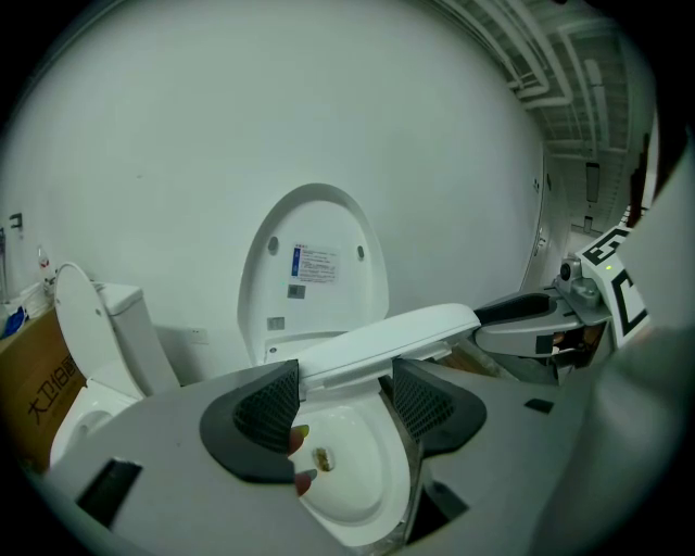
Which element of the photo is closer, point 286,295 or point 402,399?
point 402,399

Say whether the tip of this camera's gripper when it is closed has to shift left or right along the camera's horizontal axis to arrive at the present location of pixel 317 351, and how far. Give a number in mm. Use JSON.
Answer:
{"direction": "left", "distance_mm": 25}

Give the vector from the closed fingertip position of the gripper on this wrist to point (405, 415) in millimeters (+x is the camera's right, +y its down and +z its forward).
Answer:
(23, 19, -40)

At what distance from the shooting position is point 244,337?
366 millimetres

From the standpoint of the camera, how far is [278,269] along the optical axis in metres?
0.42

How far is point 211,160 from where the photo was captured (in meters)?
0.35

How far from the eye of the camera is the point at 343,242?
495 mm

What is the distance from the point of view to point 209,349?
0.54 meters

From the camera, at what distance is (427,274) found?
29.14 inches

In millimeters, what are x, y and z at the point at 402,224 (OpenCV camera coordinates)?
(223, -221, 616)

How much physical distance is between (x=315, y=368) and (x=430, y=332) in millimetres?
75

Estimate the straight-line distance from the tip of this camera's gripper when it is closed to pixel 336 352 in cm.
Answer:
2.4

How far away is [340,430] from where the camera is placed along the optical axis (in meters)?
0.47

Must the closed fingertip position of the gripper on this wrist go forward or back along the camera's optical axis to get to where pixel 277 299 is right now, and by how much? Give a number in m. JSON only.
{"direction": "forward", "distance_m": 0.323}

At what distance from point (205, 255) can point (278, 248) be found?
0.28 m

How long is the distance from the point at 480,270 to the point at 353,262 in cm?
91.6

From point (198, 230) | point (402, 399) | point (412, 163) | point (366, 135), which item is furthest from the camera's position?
point (412, 163)

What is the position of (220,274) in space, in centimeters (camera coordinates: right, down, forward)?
(-41.7, -1.8, 47.0)

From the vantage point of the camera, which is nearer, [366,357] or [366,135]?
[366,357]

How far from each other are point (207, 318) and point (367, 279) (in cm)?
60.8

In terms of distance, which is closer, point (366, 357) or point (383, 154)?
point (366, 357)

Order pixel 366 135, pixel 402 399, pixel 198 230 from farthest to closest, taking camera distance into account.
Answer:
pixel 366 135
pixel 198 230
pixel 402 399

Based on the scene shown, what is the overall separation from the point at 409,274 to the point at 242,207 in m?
0.69

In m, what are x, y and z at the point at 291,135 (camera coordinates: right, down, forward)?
(-0.171, -0.453, 0.400)

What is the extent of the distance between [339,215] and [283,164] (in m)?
0.24

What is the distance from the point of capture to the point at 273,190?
1.452ft

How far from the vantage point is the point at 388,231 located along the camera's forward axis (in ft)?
1.99
